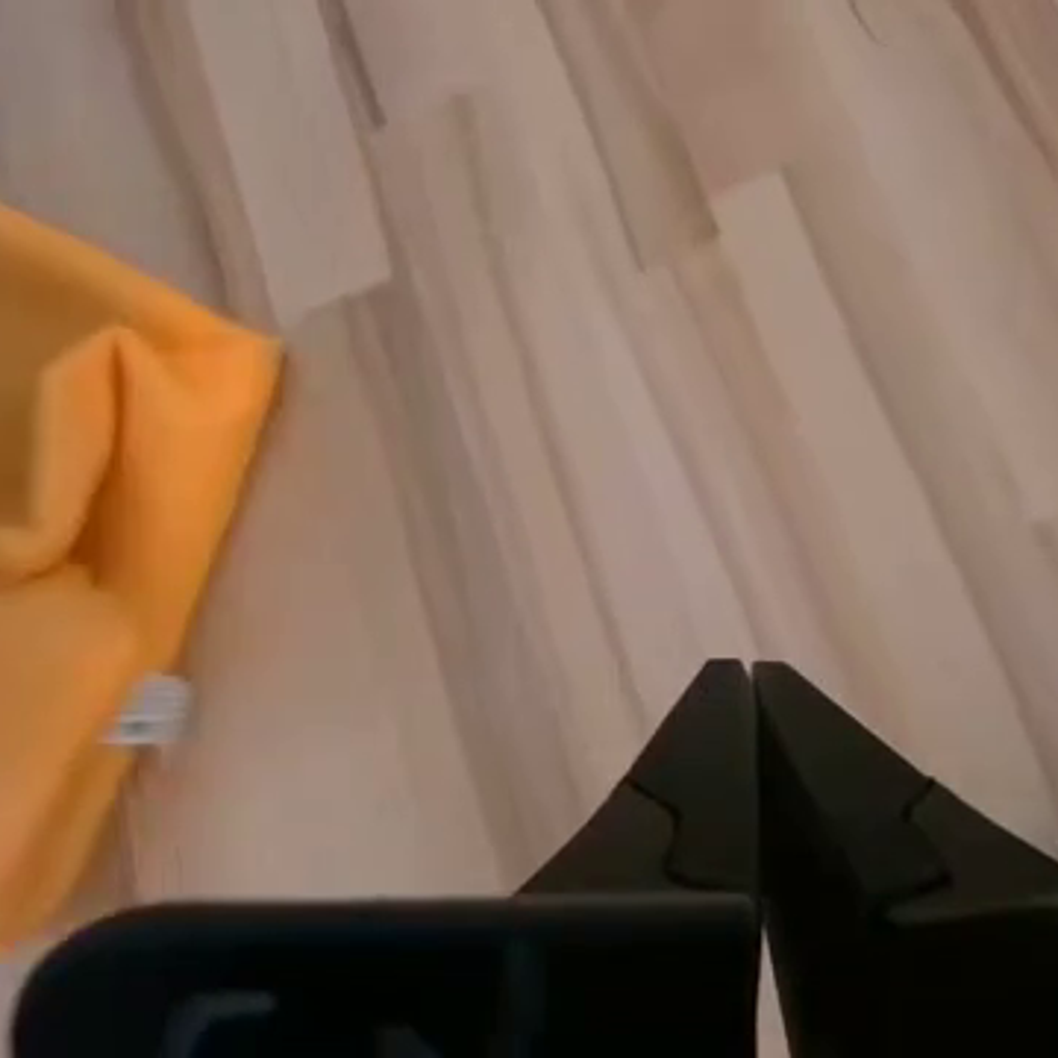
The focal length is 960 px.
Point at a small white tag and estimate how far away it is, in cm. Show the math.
Pixel: (154, 718)
Opposite edges: (136, 745), (177, 677)
Size in the image = sqrt((177 - 136)^2 + (745 - 677)^2) = 79 px
Actual size ≈ 2.3 cm
Distance = focal length * actual size / size in the image = 960 * 2.3 / 79 = 27.9 cm
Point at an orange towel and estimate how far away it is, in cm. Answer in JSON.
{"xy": [80, 395], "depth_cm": 27.7}
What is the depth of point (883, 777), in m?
0.08
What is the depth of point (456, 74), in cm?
30.4
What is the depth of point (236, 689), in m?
0.28
